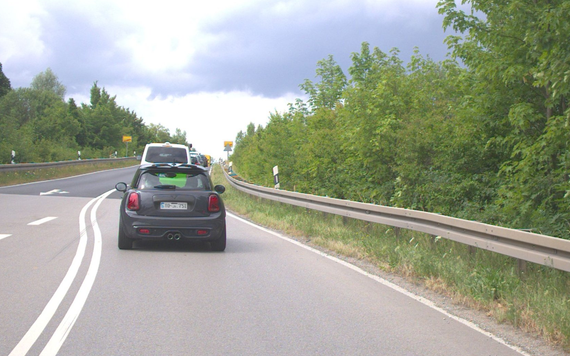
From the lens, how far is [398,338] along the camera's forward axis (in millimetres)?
10100

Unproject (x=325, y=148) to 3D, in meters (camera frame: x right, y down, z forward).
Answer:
(1.18, -0.85, 34.22)

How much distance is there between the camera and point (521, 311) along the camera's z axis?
1063 cm

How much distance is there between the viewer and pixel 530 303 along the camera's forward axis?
11.7m

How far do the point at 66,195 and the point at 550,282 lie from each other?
2695cm

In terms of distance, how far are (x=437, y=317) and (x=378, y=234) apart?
895 centimetres

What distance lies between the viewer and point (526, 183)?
70.4 feet

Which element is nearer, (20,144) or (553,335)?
(553,335)

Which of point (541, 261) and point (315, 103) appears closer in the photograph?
point (541, 261)

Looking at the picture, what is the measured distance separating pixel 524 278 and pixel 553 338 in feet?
8.79

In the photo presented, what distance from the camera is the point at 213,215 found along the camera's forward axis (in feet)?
59.3

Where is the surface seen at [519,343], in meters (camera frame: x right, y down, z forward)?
(1.95, 1.37, 9.77)

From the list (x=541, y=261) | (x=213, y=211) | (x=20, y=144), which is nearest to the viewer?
(x=541, y=261)

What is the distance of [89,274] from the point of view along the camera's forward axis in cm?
1488

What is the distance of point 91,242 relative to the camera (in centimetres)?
2006

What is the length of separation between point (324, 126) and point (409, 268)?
19317 millimetres

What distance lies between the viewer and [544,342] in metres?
9.85

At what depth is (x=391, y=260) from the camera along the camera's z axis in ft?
55.7

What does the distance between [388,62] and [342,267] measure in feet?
35.8

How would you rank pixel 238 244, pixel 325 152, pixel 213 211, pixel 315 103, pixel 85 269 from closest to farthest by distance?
1. pixel 85 269
2. pixel 213 211
3. pixel 238 244
4. pixel 325 152
5. pixel 315 103

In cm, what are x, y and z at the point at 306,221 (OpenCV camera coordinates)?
(47, 93, 2524)

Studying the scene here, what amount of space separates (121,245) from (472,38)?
7133 millimetres

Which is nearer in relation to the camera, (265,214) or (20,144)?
(265,214)
